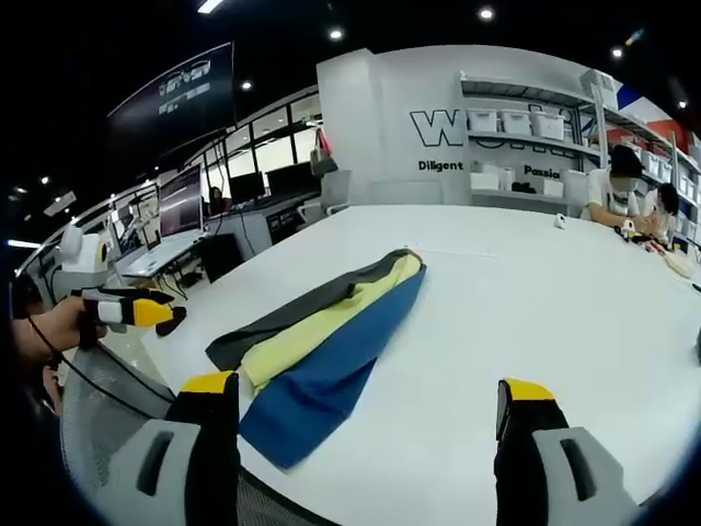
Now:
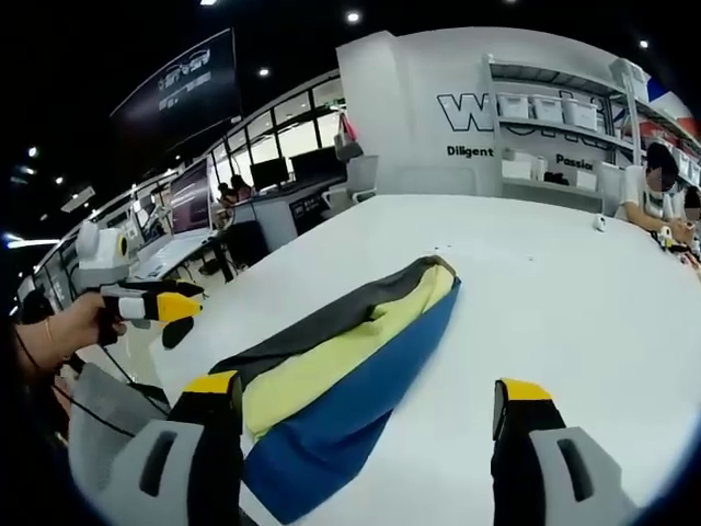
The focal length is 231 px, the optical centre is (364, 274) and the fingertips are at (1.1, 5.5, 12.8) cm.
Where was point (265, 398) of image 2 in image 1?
[264, 357]
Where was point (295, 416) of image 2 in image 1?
[292, 368]
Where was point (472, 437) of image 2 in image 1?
[447, 392]
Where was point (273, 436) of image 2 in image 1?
[272, 387]
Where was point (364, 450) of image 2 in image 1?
[354, 393]
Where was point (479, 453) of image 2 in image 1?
[452, 408]
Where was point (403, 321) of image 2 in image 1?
[377, 294]
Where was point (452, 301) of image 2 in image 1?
[420, 281]
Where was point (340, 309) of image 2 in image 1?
[323, 291]
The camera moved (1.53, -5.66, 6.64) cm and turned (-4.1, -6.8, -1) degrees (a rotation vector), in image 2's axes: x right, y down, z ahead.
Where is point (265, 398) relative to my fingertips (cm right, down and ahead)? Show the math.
In image 1: (264, 357)
Lens distortion: too large to triangulate
Depth ~ 21.2 cm
Right of the camera ~ -10.9 cm
Down from the camera ~ 13.7 cm
From the fingertips = (right, down, depth) - fingertips = (-10.9, 13.7, 21.2) - (1.1, 5.5, 12.8) = (-12.0, 8.2, 8.4) cm
If I closed now, would that point be between the fingertips? no
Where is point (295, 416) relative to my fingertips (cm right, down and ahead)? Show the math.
In image 1: (292, 368)
Lens distortion: too large to triangulate
Depth ~ 20.1 cm
Right of the camera ~ -7.2 cm
Down from the camera ~ 14.9 cm
From the fingertips = (right, down, depth) - fingertips = (-7.2, 14.9, 20.1) - (1.1, 5.5, 12.8) = (-8.3, 9.4, 7.3) cm
If I closed now, would that point be between the fingertips? no
